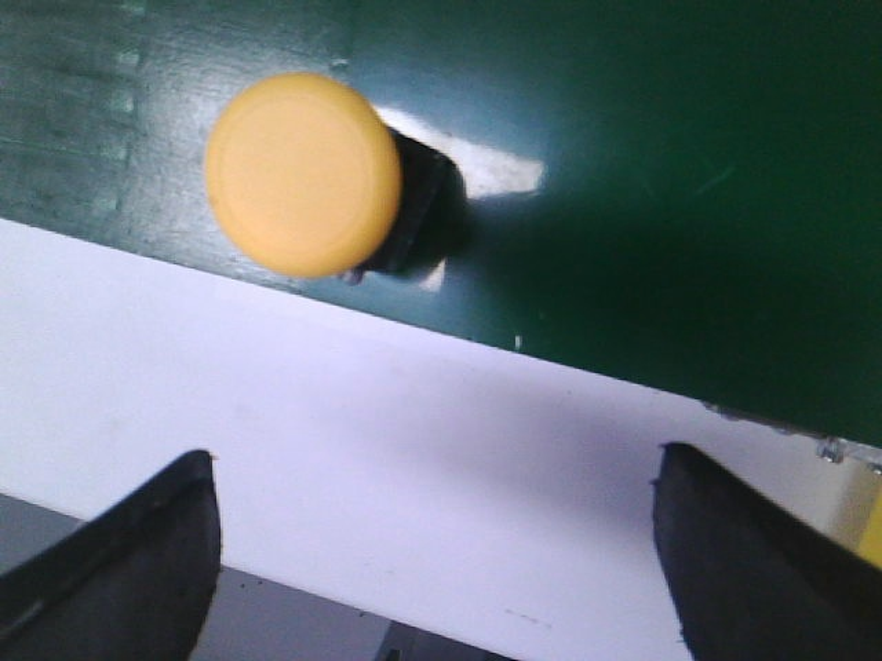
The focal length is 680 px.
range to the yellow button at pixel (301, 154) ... 4 in
